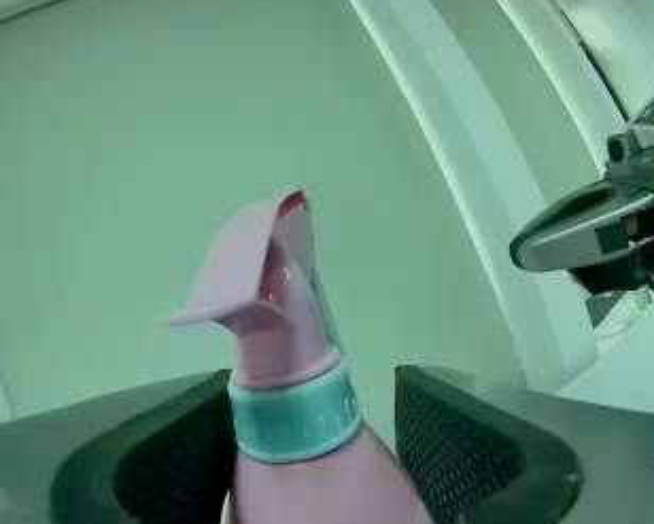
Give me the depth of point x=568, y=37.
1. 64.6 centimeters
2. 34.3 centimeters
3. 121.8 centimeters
3
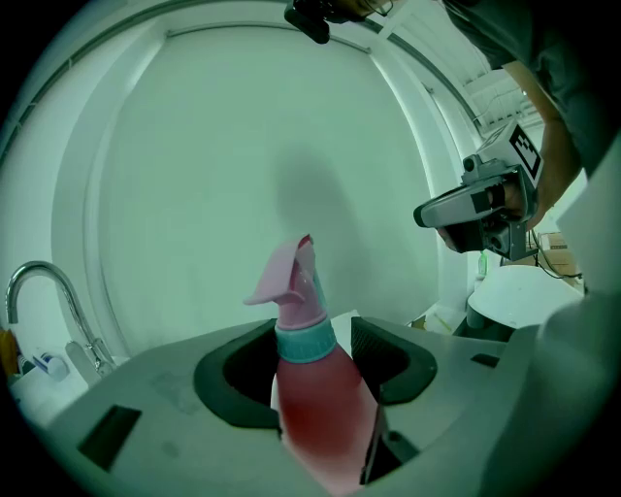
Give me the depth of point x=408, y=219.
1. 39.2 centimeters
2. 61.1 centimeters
2
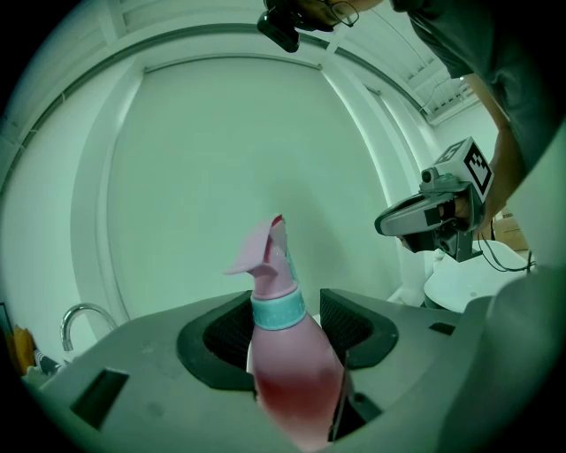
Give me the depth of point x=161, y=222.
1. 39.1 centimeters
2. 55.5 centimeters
1
